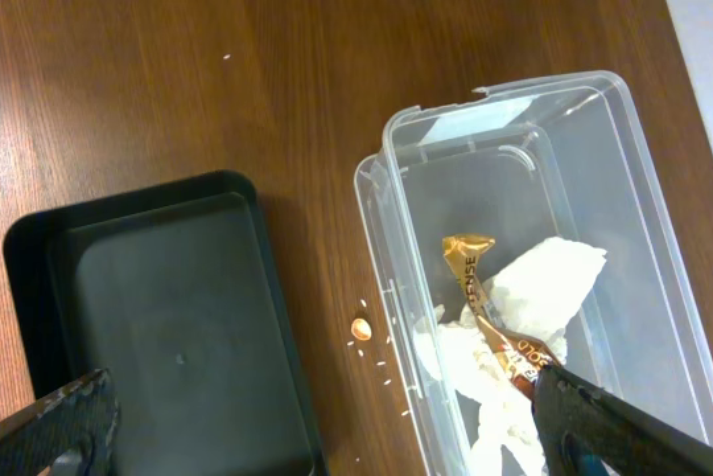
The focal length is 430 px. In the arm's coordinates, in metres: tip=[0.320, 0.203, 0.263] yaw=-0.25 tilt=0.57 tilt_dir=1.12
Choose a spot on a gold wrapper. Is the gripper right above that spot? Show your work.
Gold wrapper: pixel (523, 355)
Where the gripper would land: (287, 313)
Error right in the picture ~ 0.184 m
Error up in the picture ~ -0.029 m
Picture right, in the arm's axes = (cos(yaw), sin(yaw)) = (cos(-0.25), sin(-0.25)) = (0.969, -0.247)
Picture up, in the arm's axes = (-sin(yaw), cos(yaw)) = (0.247, 0.969)
Move = error right * picture right + error up * picture up = 0.184 * (0.969, -0.247) + (-0.029) * (0.247, 0.969) = (0.171, -0.074) m
Target = tip + move = (0.320, 0.203) + (0.171, -0.074) = (0.491, 0.129) m
Distance to move = sqrt(0.171**2 + (-0.074)**2) = 0.186 m
Lined up (within 0.02 m)? 0.186 >= 0.02, so no
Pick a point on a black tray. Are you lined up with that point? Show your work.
Black tray: pixel (141, 271)
Where the gripper would land: (287, 313)
Error right in the picture ~ -0.120 m
Error up in the picture ~ 0.032 m
Picture right, in the arm's axes = (cos(yaw), sin(yaw)) = (cos(-0.25), sin(-0.25)) = (0.969, -0.247)
Picture up, in the arm's axes = (-sin(yaw), cos(yaw)) = (0.247, 0.969)
Move = error right * picture right + error up * picture up = -0.120 * (0.969, -0.247) + 0.032 * (0.247, 0.969) = (-0.108, 0.061) m
Target = tip + move = (0.320, 0.203) + (-0.108, 0.061) = (0.212, 0.264) m
Distance to move = sqrt((-0.108)**2 + 0.061**2) = 0.124 m
Lined up (within 0.02 m)? 0.124 >= 0.02, so no
